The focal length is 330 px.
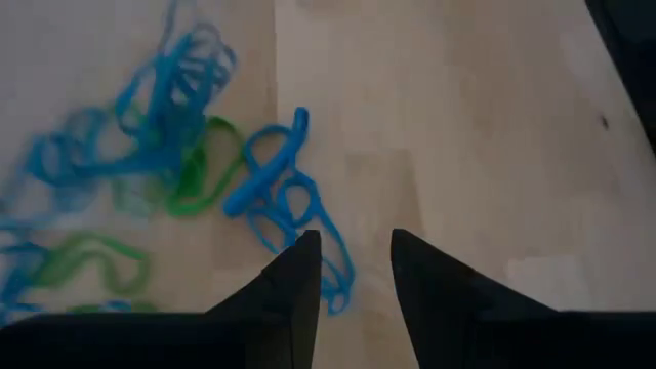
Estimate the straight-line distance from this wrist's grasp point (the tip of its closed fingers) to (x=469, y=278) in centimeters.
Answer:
4.2

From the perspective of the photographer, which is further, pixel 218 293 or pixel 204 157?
pixel 204 157

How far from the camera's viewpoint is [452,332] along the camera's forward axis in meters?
0.07

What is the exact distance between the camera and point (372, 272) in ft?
0.63

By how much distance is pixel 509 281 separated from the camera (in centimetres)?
18.9

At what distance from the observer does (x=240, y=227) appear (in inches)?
7.89

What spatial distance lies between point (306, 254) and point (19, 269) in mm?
208

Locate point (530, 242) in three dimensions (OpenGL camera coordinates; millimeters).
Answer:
(120, -33, -197)

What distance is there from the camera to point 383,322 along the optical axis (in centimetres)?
18.2

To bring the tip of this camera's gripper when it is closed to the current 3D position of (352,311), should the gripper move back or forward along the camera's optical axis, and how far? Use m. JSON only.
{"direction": "forward", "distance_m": 0.074}

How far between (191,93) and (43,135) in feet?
0.33

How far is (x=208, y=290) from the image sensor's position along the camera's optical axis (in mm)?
188

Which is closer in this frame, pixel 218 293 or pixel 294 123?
pixel 218 293

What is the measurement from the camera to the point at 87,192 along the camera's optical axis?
0.21 metres

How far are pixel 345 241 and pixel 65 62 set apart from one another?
0.809 feet

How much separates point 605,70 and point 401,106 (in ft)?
0.51

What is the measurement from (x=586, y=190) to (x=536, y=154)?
3.7cm

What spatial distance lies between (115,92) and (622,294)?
348mm

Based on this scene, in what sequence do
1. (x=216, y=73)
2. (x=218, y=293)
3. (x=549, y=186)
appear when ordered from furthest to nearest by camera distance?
(x=216, y=73)
(x=549, y=186)
(x=218, y=293)

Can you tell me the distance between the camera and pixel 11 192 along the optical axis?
20.9 cm

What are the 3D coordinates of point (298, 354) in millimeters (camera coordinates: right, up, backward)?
(-7, -34, -68)

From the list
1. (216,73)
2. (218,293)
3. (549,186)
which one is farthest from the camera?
(216,73)

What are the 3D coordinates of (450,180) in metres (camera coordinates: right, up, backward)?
(0.076, 0.004, -0.210)

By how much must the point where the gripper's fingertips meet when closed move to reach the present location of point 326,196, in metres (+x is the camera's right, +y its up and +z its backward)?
(-0.013, 0.014, -0.098)

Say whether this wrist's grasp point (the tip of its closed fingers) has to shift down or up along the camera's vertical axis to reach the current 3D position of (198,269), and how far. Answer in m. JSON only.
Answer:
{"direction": "down", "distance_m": 0.028}

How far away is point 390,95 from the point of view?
23.3cm

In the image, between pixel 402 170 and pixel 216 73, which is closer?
pixel 402 170
